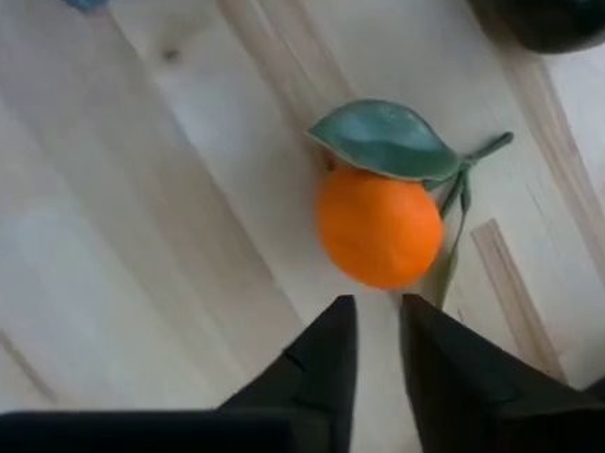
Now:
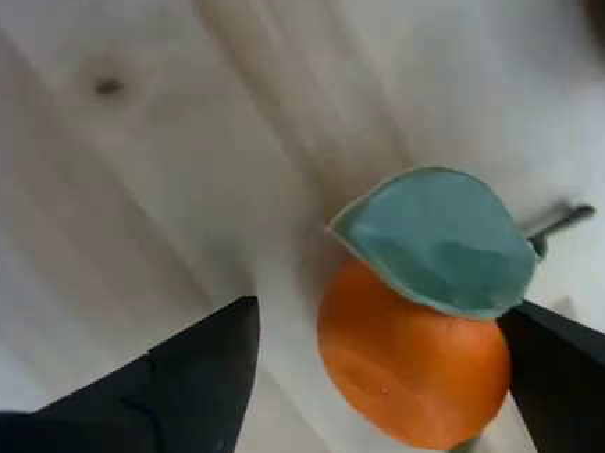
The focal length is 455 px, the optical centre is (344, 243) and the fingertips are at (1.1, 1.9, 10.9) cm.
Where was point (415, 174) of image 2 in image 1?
[361, 103]
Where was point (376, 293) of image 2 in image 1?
[345, 176]
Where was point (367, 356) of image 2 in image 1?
[346, 221]
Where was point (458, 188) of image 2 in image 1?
[389, 111]
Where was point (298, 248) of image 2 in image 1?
[290, 166]
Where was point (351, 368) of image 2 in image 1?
[338, 236]
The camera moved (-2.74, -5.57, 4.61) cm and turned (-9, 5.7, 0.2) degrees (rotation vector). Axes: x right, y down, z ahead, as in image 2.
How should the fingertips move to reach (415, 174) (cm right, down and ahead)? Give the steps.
Same point in image 1: (361, 103)
Lens distortion: small
Corrected for the turn = (361, 103) rotated by (9, -5.7, -0.2) degrees = (315, 20)
Disparity in y = 20 - 174 = -154 px
Pixels from centre = 20 - 243 = -223 px
Depth = (focal length × move down - pixels from centre × move ahead) / disparity = (455 × (-5.57) - (-223) × 4.61) / (-154) = (-2534.35 - (-1028.03)) / (-154) = -1506.32 / (-154) = 9.8 cm
Right of the camera = (x - centre x) × depth / focal length = (415 - 344) × 9.8 / 455 = 1.5 cm
Down from the camera = (y - centre y) × depth / focal length = (174 - 243) × 9.8 / 455 = -1.5 cm
From the fingertips = (right, down, depth) - fingertips = (1.5, -1.5, 9.8) - (1.1, 1.9, 10.9) = (0.4, -3.4, -1.1) cm
Would the fingertips close on that exact spot? no
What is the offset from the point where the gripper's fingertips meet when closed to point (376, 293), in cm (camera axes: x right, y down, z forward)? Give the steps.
Same point in image 1: (345, 176)
Lens distortion: small
Corrected for the turn = (345, 176) rotated by (9, -5.7, -0.2) degrees = (298, 100)
Disparity in y = 100 - 293 = -193 px
Pixels from centre = 100 - 243 = -143 px
Depth = (focal length × move down - pixels from centre × move ahead) / disparity = (455 × (-5.57) - (-143) × 4.61) / (-193) = (-2534.35 - (-659.23)) / (-193) = -1875.12 / (-193) = 9.7 cm
Right of the camera = (x - centre x) × depth / focal length = (376 - 344) × 9.7 / 455 = 0.7 cm
Down from the camera = (y - centre y) × depth / focal length = (293 - 243) × 9.7 / 455 = 1.1 cm
From the fingertips = (right, down, depth) - fingertips = (0.7, 1.1, 9.7) - (1.1, 1.9, 10.9) = (-0.4, -0.8, -1.2) cm
Would the fingertips close on that exact spot? maybe
